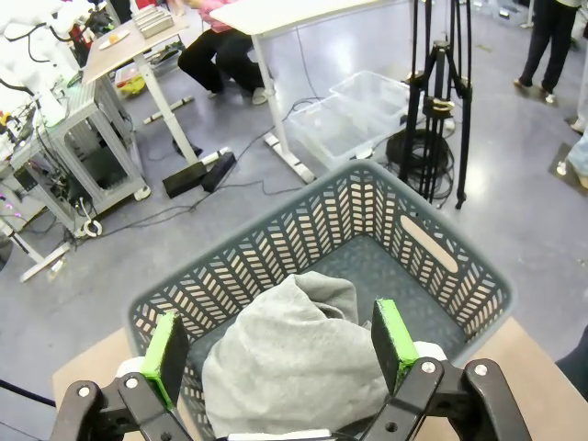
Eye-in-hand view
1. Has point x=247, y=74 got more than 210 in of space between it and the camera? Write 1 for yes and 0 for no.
0
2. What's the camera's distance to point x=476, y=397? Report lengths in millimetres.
~81 mm
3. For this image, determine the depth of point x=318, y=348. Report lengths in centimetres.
~23.0 cm
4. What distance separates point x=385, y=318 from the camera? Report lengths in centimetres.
~12.5 cm
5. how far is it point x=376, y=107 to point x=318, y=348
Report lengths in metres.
~1.833 m
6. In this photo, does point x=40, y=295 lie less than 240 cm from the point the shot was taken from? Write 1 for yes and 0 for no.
1
